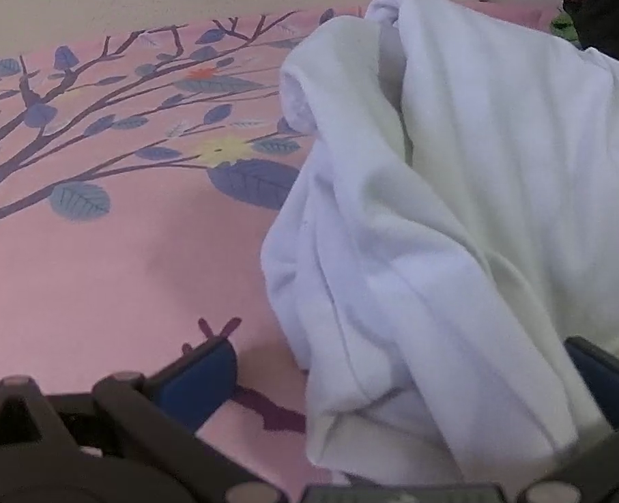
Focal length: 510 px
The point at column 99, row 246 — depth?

21.3 cm

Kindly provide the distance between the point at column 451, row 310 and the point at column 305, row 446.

6.5 cm

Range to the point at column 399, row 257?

11.3 cm

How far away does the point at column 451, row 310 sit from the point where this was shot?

10.5 cm

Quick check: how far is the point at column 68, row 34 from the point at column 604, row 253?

49.9 cm

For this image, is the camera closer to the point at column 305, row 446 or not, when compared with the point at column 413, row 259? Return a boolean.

false

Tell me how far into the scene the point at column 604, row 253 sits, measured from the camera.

13.7 cm

